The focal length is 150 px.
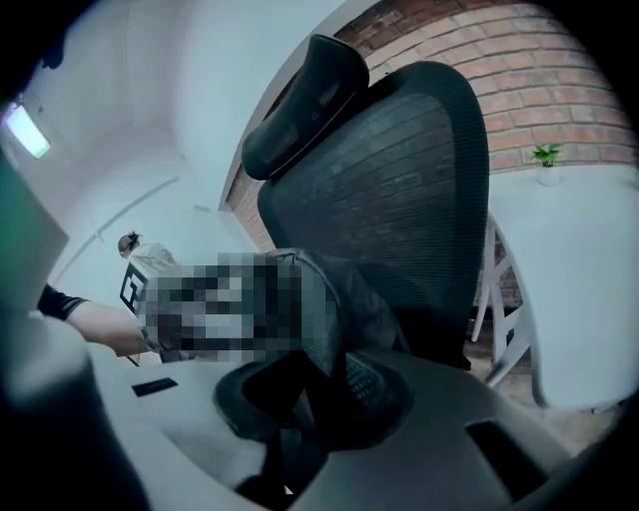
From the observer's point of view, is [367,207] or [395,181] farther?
[367,207]

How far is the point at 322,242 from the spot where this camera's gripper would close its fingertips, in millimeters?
228

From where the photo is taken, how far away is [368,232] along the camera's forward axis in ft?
0.778

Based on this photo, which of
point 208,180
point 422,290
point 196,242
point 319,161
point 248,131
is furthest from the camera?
point 196,242

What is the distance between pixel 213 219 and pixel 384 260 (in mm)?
2040

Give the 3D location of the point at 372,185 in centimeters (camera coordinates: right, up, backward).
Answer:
(7.6, 10.3, -20.1)

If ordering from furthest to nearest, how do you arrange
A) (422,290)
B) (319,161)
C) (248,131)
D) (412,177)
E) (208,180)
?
(208,180), (248,131), (319,161), (422,290), (412,177)

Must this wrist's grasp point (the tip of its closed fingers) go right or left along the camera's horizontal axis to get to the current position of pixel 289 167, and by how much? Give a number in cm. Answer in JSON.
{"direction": "left", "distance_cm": 6.2}

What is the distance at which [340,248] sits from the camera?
0.959 ft

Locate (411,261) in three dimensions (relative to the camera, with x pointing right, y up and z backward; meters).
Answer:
(0.135, -0.009, -0.204)

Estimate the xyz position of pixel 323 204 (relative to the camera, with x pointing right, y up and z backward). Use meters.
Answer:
(0.006, 0.098, -0.277)

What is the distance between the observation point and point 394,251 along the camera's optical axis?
0.218 meters

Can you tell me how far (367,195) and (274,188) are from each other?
0.252 metres

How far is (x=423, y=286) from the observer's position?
0.203m

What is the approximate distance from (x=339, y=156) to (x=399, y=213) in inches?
5.10

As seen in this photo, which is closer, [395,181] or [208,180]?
[395,181]

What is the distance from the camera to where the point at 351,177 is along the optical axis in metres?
0.218

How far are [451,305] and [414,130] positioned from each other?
0.243 metres

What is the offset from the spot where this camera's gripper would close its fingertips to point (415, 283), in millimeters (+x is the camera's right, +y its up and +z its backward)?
(155, 9, -104)

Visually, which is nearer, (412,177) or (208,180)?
(412,177)

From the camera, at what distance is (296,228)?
358 mm

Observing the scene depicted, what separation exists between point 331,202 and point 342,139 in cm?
10.7

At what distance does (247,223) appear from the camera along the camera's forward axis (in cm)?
164.5

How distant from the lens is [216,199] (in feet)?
4.693

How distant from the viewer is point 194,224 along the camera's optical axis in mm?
1480

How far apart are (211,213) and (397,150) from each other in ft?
6.853
